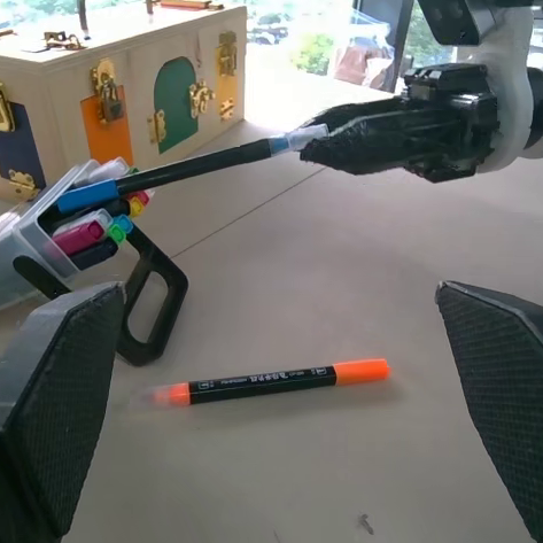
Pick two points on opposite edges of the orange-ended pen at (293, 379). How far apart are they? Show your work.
Actual span ~ 13.1 cm
Endpoints: (147, 398), (388, 368)
Span in pixels = sqrt((388 - 147)**2 + (398 - 368)**2) = 243 px
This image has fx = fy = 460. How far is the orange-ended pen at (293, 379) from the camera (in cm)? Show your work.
Depth = focal length * actual span / span in pixels = 460 * 13.1 / 243 = 24.8 cm
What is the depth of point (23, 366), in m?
0.065
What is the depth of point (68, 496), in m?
0.070
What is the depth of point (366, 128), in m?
0.218
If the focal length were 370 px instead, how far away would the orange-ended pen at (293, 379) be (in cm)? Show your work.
Depth = focal length * actual span / span in pixels = 370 * 13.1 / 243 = 19.9 cm
